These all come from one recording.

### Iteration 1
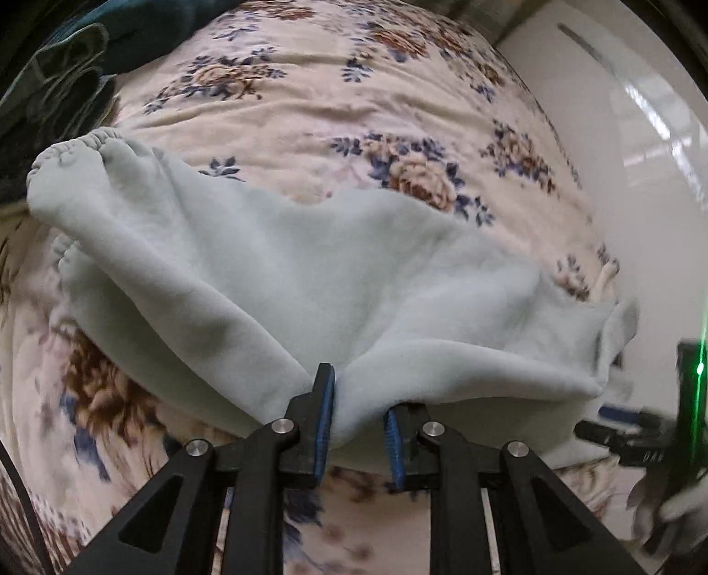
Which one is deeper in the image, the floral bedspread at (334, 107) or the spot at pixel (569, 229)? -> the spot at pixel (569, 229)
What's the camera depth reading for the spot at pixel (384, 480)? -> around 0.223 metres

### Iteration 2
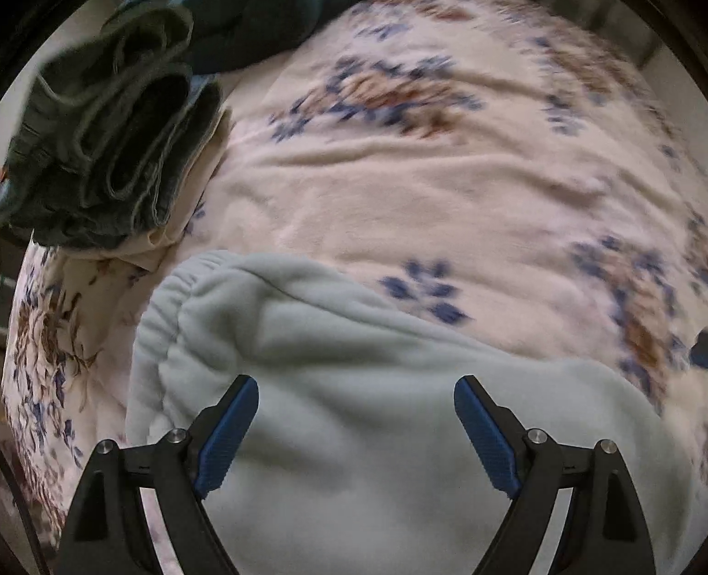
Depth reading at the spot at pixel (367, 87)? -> around 0.259 metres
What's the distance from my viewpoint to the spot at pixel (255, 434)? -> around 0.136 metres
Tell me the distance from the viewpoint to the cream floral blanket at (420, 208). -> around 0.209 metres
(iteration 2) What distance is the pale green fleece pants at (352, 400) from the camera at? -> around 0.136 metres
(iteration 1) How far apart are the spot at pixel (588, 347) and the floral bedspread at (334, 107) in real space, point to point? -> around 0.430 metres
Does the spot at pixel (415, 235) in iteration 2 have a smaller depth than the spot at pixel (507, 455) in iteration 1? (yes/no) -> no
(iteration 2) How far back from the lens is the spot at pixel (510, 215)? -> around 0.200 metres
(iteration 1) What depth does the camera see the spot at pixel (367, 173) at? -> around 0.325 metres
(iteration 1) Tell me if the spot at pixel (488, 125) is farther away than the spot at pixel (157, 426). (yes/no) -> yes
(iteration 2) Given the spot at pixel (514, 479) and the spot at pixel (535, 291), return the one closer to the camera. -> the spot at pixel (514, 479)
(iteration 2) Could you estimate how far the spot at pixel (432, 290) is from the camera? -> around 0.189 metres
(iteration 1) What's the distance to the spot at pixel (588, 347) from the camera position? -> around 0.176 metres
